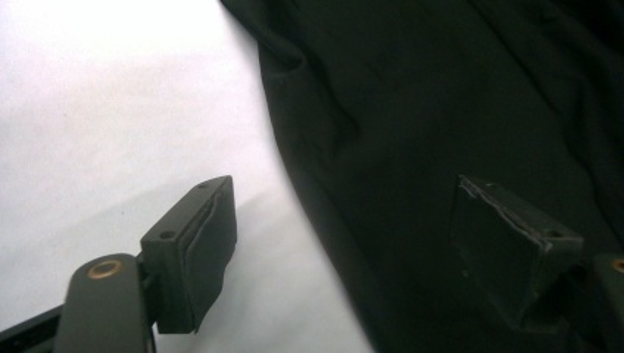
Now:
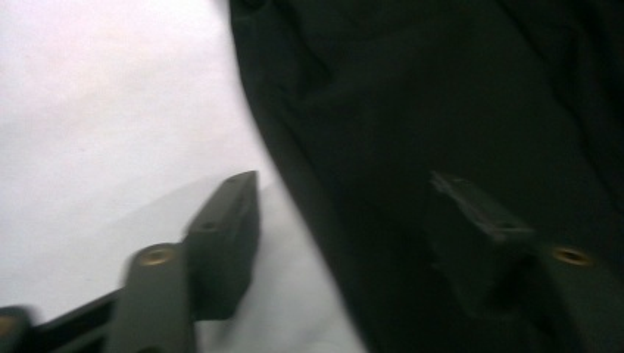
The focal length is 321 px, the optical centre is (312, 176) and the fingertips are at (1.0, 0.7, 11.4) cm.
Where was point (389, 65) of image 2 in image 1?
[412, 117]
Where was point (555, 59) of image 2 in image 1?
[563, 108]
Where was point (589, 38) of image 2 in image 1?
[592, 87]
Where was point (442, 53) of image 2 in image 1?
[460, 104]
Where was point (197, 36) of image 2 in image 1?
[229, 89]
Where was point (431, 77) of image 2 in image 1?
[451, 128]
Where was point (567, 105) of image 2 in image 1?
[575, 154]
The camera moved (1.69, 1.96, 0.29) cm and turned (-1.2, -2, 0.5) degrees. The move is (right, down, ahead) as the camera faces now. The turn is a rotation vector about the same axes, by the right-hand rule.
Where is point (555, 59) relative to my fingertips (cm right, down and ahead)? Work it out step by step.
Same point in image 1: (563, 108)
Lens distortion: small
Corrected for the turn = (563, 108) rotated by (1.2, 2, -0.5) degrees = (582, 97)
Disparity in y = 97 − 59 = 38 px
Pixels from centre = 97 − 176 = -79 px
Depth = (focal length × move down − pixels from centre × move ahead) ÷ disparity = (321 × 1.96 − (-79) × 0.29) ÷ 38 = (629.16 − (-22.91)) ÷ 38 = 652.07 ÷ 38 = 17.2 cm
Right of the camera ≈ 13.2 cm
Down from the camera ≈ -6.4 cm
Offset = (right, down, depth) − fingertips = (13.2, -6.4, 17.2) − (1.0, 0.7, 11.4) = (12.2, -7.1, 5.8) cm
If I closed now, would that point be between the fingertips? no
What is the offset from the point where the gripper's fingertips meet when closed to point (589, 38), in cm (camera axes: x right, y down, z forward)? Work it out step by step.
Same point in image 1: (592, 87)
Lens distortion: small
Corrected for the turn = (592, 87) rotated by (1.2, 2, -0.5) degrees = (613, 74)
Disparity in y = 74 − 38 = 36 px
Pixels from centre = 74 − 176 = -102 px
Depth = (focal length × move down − pixels from centre × move ahead) ÷ disparity = (321 × 1.96 − (-102) × 0.29) ÷ 36 = (629.16 − (-29.58)) ÷ 36 = 658.74 ÷ 36 = 18.3 cm
Right of the camera ≈ 16.0 cm
Down from the camera ≈ -8.0 cm
Offset = (right, down, depth) − fingertips = (16.0, -8.0, 18.3) − (1.0, 0.7, 11.4) = (15.0, -8.7, 6.9) cm
If I closed now, would that point be between the fingertips? no
